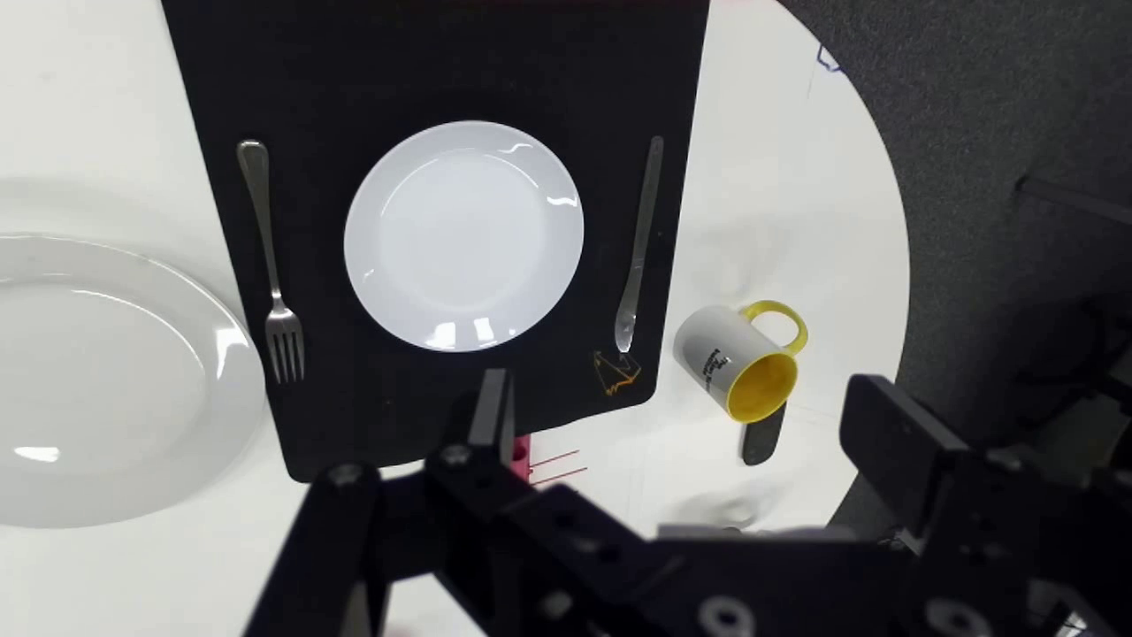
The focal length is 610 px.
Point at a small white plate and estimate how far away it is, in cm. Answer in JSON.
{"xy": [464, 234], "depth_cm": 48.0}
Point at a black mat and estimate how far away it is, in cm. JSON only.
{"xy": [397, 52], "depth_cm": 40.4}
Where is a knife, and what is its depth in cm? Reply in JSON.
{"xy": [644, 234], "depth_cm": 54.9}
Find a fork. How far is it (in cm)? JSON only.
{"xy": [279, 324], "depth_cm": 46.1}
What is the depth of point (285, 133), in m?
0.402
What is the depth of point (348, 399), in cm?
51.8
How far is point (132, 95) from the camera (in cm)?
36.5
